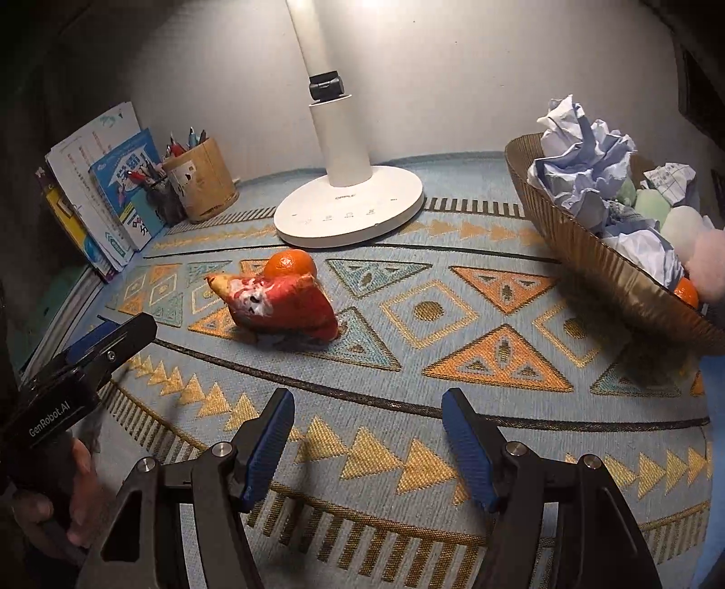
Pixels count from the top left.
Between point (x=503, y=381) and point (x=169, y=351), the object deeper in the scene is point (x=169, y=351).
Between point (x=352, y=524) and point (x=485, y=290), the object deeper in the scene is point (x=485, y=290).
Between point (x=443, y=493) and point (x=246, y=359), the object deeper in the scene is point (x=246, y=359).
Along the camera's viewing axis, point (x=379, y=406) is 14.1 cm out.
